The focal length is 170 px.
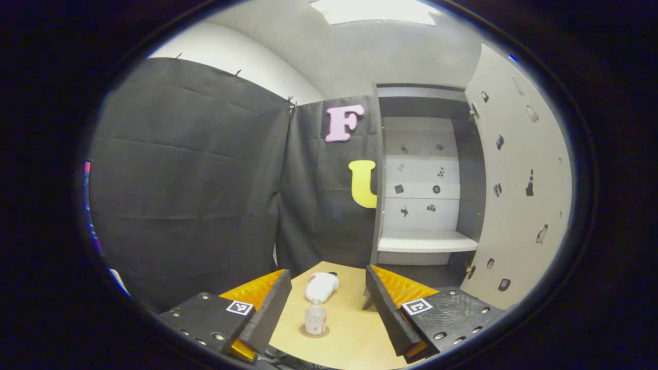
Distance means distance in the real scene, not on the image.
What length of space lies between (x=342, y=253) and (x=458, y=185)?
80.1 centimetres

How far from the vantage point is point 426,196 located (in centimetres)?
66.5

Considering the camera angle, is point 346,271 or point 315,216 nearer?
point 346,271

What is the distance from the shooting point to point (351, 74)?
1761mm

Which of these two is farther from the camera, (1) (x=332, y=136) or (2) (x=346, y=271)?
(1) (x=332, y=136)

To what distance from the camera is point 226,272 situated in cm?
74.1

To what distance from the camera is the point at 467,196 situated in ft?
1.64

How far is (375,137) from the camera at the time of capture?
98.0 cm

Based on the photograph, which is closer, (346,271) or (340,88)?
(346,271)

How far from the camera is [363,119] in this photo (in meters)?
1.03

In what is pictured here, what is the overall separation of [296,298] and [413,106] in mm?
1068

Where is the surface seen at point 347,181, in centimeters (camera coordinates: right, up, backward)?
(11.3, 3.8, -99.7)

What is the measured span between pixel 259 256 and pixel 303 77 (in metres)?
2.44

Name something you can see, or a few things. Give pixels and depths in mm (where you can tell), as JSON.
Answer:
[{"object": "small clear plastic bottle", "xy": [315, 321]}, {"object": "cabinet door", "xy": [519, 190]}, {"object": "grey cabinet", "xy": [426, 190], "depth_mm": 667}, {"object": "pale wooden table", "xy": [349, 339]}]

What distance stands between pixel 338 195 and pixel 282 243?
57.9cm

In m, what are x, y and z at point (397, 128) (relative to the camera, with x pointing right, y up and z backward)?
(0.345, 0.335, -0.732)

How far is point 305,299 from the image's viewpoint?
21.76 inches

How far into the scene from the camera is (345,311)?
47.2cm
